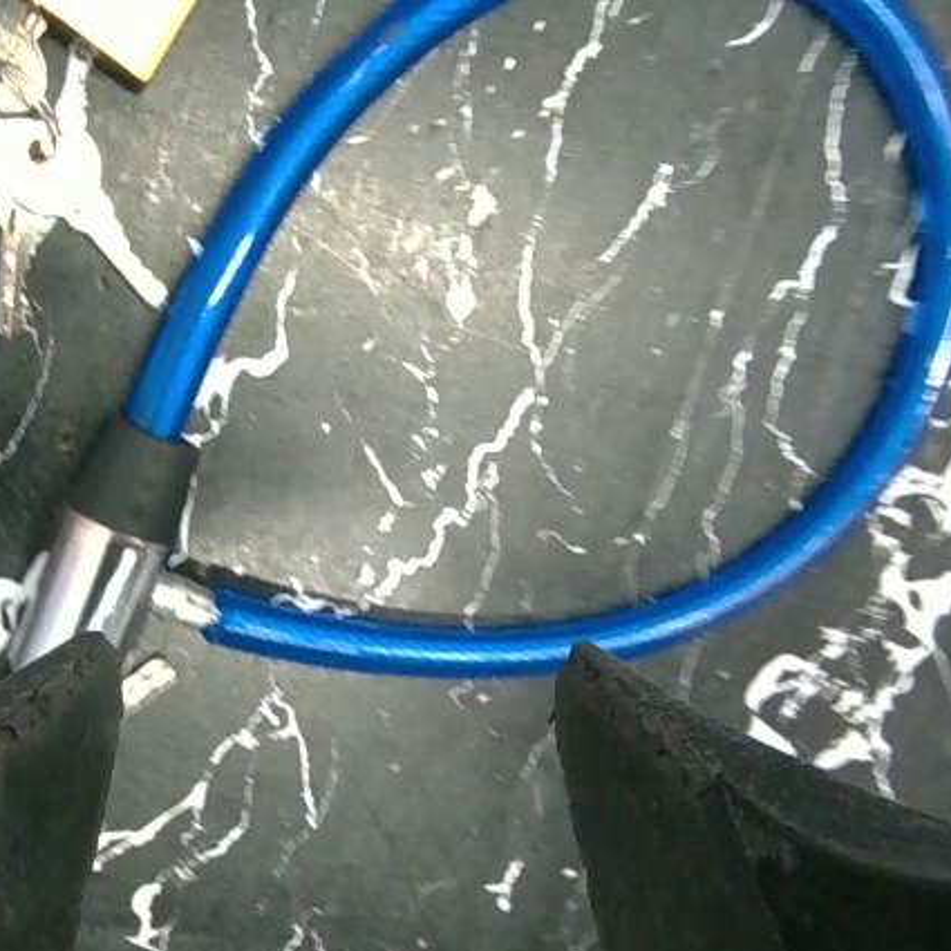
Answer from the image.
Along the tool's pointing axis, how far past the tip is the key near [14, 139], in m?
0.105
What direction, left or right, puts the gripper in line with the key near [14, 139]?
left
